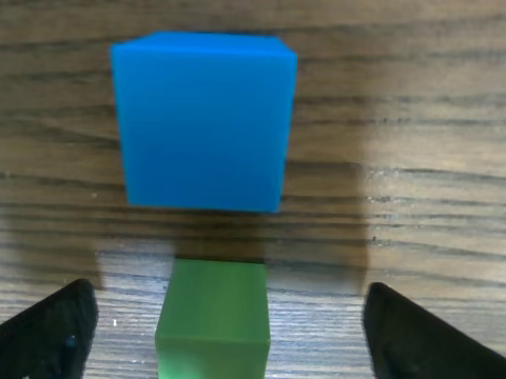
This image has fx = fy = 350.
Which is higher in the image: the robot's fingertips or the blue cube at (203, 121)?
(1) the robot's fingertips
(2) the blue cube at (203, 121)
2
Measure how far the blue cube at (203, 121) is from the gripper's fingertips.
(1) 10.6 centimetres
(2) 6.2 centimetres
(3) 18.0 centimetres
2
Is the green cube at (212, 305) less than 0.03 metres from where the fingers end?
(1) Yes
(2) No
1
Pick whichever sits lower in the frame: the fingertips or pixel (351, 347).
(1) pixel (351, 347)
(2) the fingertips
1
